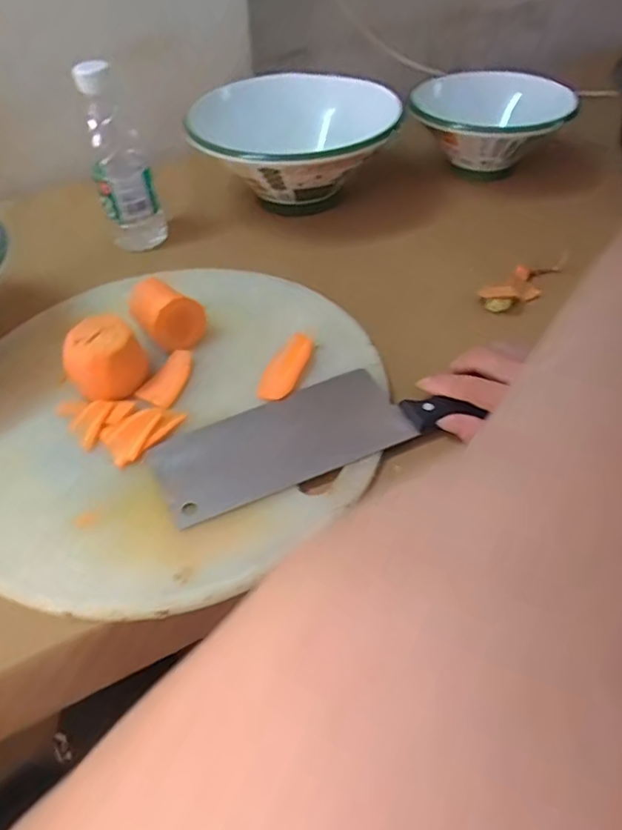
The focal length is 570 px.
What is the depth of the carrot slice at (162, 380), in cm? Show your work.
Endpoints: (190, 352), (145, 402)
Actual size ≈ 5.5 cm
Size in pixels = sqrt((190 - 145)^2 + (402 - 352)^2) = 67 px
Depth = focal length * actual size / size in pixels = 570 * 5.5 / 67 = 46.8 cm
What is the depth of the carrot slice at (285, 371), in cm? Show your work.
Endpoints: (304, 334), (267, 401)
Actual size ≈ 6.3 cm
Size in pixels = sqrt((304 - 267)^2 + (401 - 334)^2) = 77 px
Depth = focal length * actual size / size in pixels = 570 * 6.3 / 77 = 46.6 cm
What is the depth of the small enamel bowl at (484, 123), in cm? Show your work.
Endpoints: (408, 106), (579, 106)
Actual size ≈ 20.7 cm
Size in pixels = 579 - 408 = 171 px
Depth = focal length * actual size / size in pixels = 570 * 20.7 / 171 = 69.0 cm
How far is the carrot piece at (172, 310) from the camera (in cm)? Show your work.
Endpoints: (136, 285), (199, 342)
Actual size ≈ 7.3 cm
Size in pixels = sqrt((199 - 136)^2 + (342 - 285)^2) = 85 px
Depth = focal length * actual size / size in pixels = 570 * 7.3 / 85 = 49.0 cm
